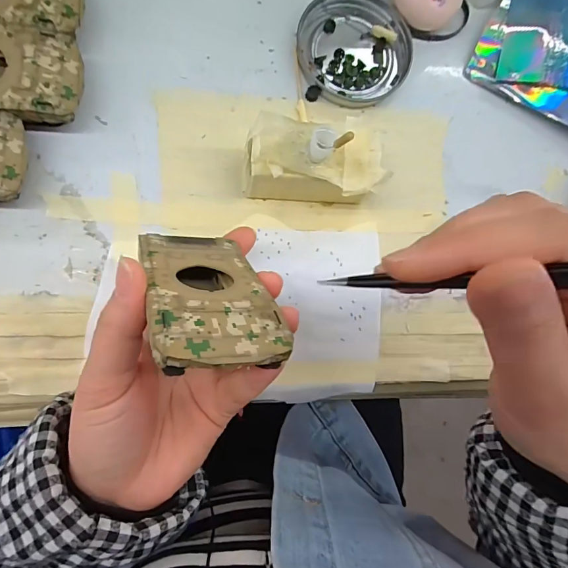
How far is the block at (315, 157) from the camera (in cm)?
23.4
